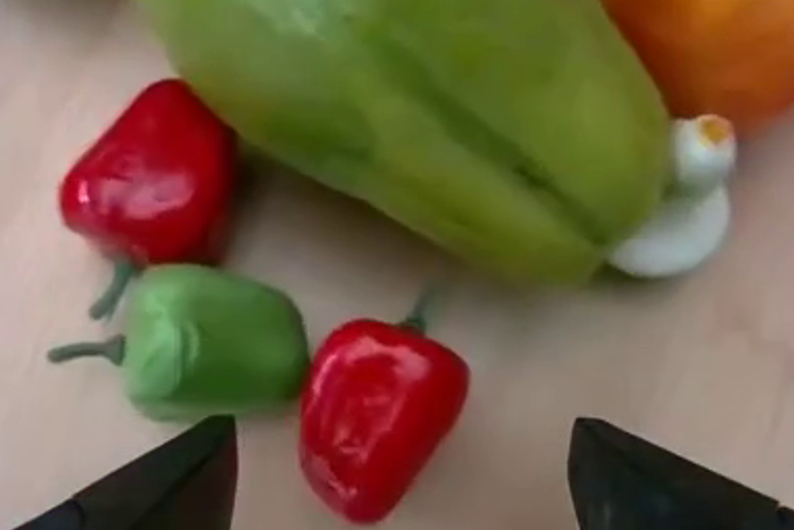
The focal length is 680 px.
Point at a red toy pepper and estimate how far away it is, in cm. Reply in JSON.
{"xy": [146, 186], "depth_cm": 12.1}
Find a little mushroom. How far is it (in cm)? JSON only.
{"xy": [678, 240], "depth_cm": 12.9}
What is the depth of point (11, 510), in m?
0.132
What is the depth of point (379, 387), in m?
0.115
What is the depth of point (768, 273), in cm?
15.3
